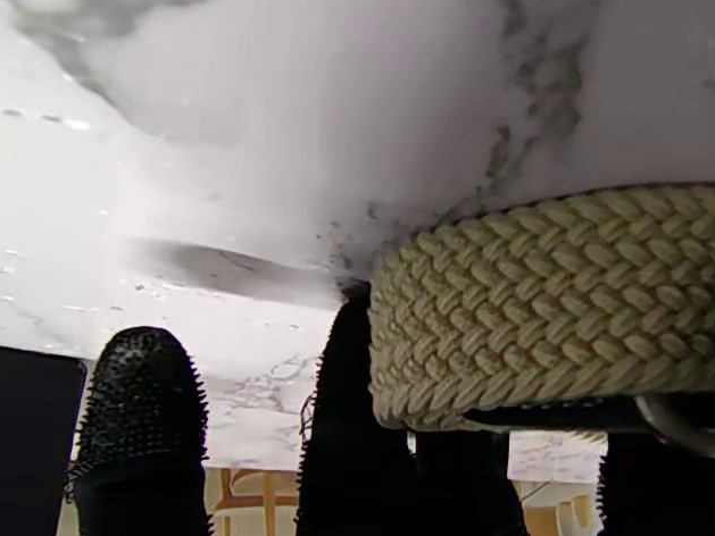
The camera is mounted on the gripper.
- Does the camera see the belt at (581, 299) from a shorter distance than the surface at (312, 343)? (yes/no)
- yes
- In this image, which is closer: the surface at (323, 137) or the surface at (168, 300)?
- the surface at (323, 137)
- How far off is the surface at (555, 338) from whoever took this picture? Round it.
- 8 centimetres
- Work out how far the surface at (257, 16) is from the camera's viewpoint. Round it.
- 7 centimetres
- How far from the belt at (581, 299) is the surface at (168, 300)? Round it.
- 10 centimetres
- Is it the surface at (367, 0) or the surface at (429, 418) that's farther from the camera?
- the surface at (429, 418)
